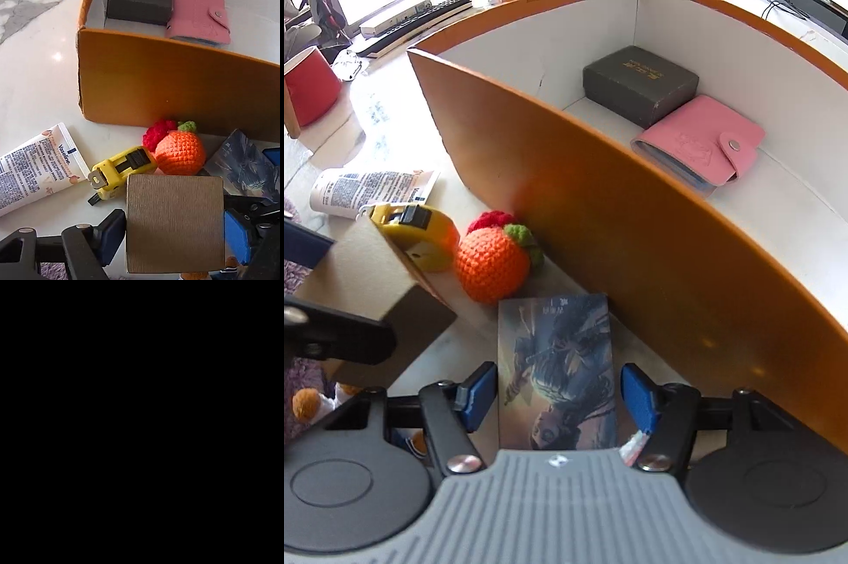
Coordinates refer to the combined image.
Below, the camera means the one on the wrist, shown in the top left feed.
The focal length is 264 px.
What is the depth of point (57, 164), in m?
0.202
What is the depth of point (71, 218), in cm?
20.0
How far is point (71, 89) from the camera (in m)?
0.238
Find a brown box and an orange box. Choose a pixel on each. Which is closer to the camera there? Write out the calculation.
Brown box: pixel (175, 223), depth ≈ 14.0 cm
Orange box: pixel (161, 82), depth ≈ 17.6 cm
Compare the depths: 14.0 < 17.6
Closer: brown box
